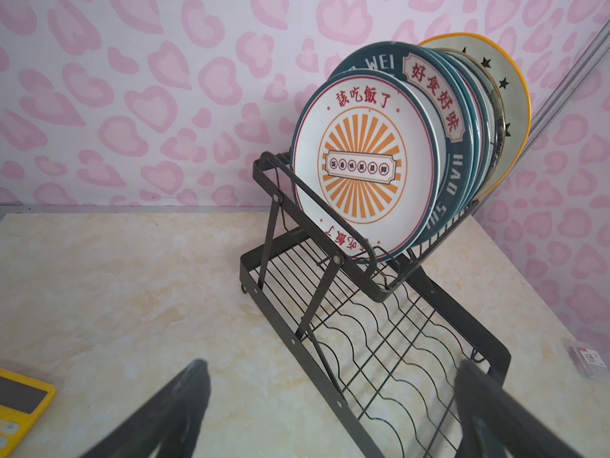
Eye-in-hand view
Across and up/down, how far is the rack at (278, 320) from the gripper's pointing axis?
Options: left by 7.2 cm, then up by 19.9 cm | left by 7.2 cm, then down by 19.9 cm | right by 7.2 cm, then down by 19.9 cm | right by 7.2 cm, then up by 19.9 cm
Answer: left by 7.2 cm, then down by 19.9 cm
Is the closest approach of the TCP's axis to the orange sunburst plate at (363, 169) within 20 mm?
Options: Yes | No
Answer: No
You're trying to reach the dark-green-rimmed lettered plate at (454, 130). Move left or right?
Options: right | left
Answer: right
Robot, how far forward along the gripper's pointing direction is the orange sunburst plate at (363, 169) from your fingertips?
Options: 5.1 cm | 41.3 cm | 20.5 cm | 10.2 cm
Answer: 20.5 cm
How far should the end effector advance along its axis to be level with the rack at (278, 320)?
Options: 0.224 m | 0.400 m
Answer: 0.224 m
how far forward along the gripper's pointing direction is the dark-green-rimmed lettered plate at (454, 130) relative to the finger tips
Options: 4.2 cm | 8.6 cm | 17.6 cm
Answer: 17.6 cm
